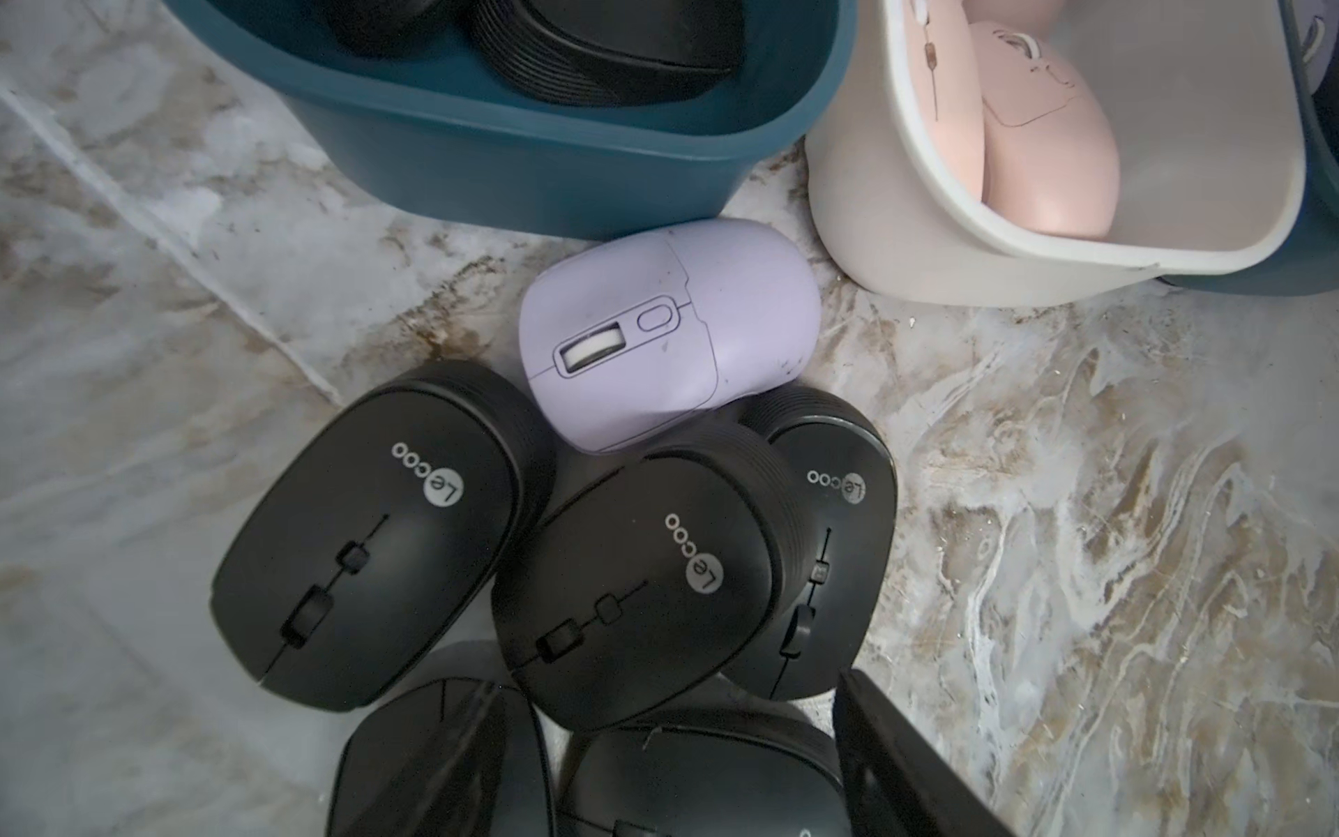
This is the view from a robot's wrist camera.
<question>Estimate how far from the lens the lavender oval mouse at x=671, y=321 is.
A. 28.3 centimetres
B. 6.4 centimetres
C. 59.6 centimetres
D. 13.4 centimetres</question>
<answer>D</answer>
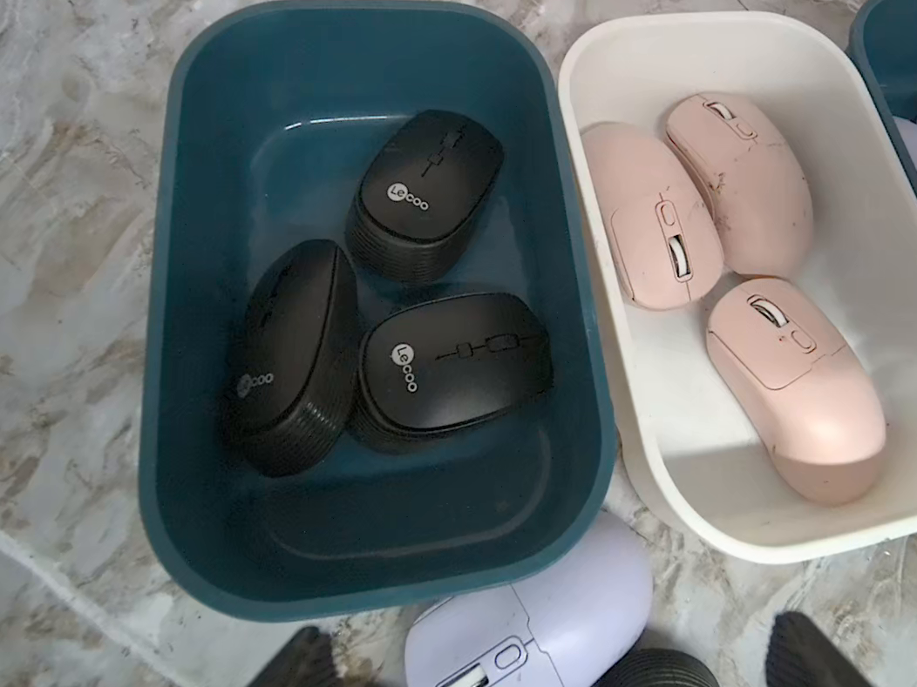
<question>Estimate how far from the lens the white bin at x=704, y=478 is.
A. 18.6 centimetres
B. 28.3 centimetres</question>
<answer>B</answer>
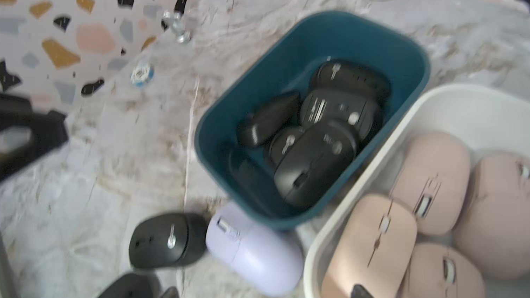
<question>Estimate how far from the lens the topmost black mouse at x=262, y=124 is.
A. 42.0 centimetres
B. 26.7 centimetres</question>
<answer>B</answer>
